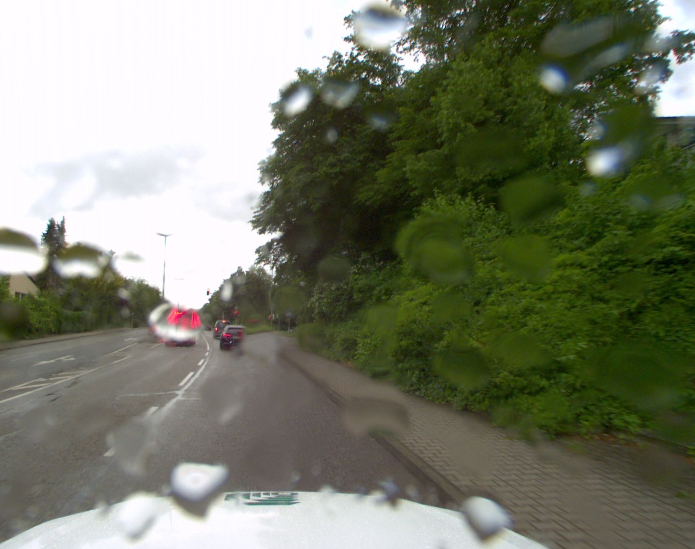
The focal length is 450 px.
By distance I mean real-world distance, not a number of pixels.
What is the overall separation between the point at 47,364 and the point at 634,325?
16.6 metres

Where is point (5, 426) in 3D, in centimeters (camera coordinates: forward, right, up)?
(570, -514, -224)

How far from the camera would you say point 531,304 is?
25.9ft

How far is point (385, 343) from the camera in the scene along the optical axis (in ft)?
38.1

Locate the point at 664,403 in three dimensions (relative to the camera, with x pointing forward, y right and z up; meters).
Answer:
(6.65, 3.96, -1.70)

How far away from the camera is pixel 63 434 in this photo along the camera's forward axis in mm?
5491

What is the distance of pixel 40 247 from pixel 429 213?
2375 inches

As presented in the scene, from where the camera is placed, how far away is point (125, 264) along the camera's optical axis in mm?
61253

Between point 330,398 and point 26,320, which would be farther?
point 26,320

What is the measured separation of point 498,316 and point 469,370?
107 centimetres

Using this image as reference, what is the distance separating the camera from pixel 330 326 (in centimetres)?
2087

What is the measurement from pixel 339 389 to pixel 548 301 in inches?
161

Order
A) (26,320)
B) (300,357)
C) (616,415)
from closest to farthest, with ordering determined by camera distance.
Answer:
(616,415) < (300,357) < (26,320)

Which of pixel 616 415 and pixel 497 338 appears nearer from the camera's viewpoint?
pixel 616 415

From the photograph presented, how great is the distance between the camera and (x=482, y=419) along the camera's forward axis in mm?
6864

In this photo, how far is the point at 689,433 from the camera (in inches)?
230

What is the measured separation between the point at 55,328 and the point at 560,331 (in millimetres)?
39838

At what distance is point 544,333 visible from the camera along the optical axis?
7350mm

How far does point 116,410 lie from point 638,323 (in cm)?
855

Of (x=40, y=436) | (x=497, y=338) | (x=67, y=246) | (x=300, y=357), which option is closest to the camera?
(x=40, y=436)

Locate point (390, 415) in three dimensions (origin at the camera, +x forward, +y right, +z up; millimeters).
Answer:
(6939, 591, -2135)

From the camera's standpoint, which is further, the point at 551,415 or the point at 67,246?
the point at 67,246

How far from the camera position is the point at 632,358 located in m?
7.53
